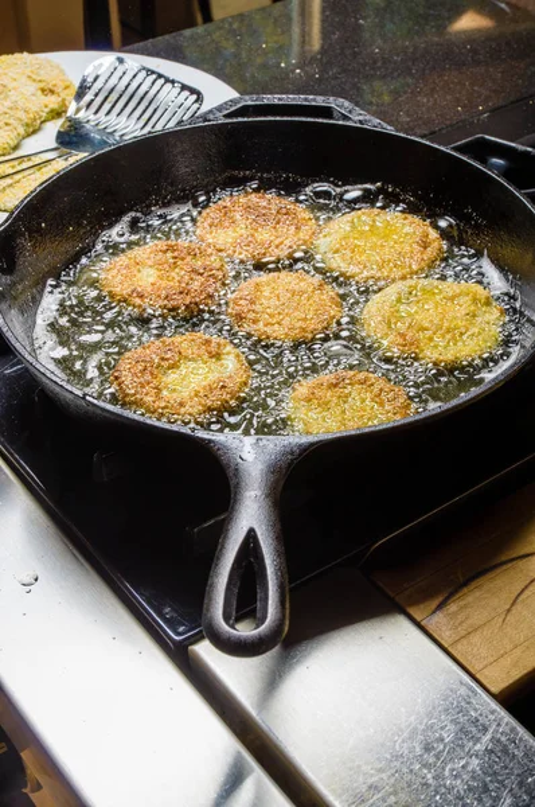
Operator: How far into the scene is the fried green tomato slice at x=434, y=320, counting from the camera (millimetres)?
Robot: roughly 846 millimetres
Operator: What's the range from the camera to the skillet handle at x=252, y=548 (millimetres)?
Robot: roughly 618 millimetres
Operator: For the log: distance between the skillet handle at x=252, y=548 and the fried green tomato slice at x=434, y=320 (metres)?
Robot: roughly 0.282 metres
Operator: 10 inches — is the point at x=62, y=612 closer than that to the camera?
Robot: no
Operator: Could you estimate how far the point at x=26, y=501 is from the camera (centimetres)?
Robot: roughly 75.9 centimetres
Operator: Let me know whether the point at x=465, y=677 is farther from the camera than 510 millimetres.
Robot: yes
